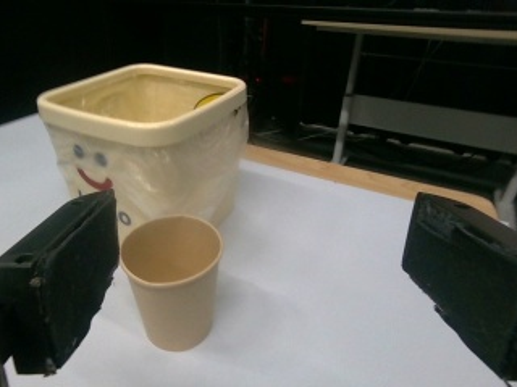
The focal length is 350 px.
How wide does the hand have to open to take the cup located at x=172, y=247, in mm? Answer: 56
